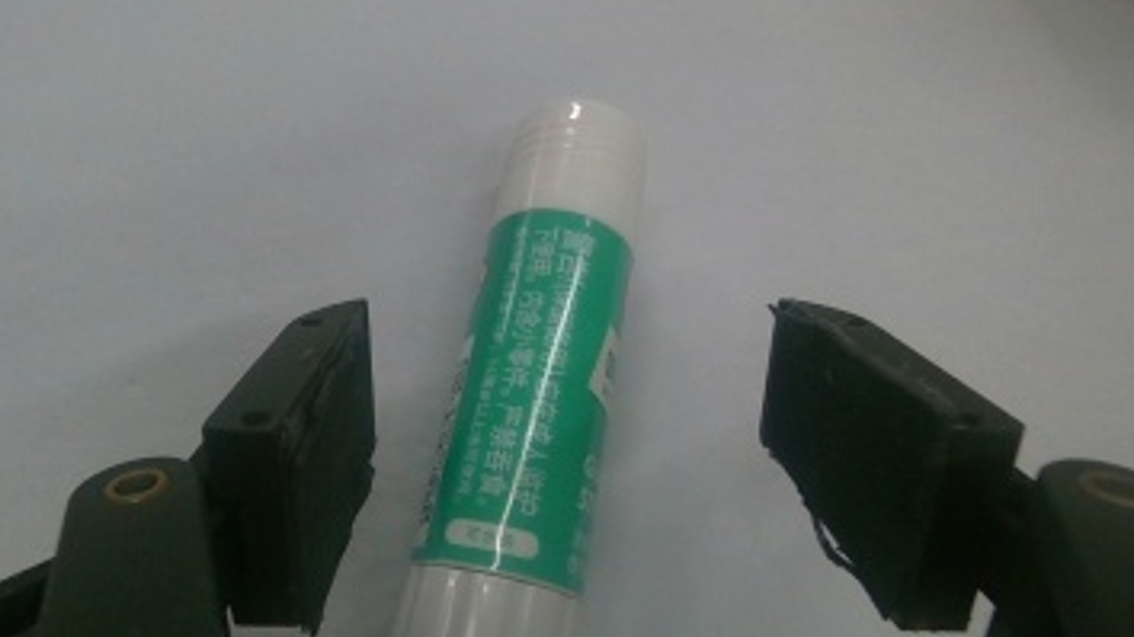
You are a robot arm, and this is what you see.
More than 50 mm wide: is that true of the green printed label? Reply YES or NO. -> NO.
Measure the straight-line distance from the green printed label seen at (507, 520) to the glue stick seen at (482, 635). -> Around 14 mm.
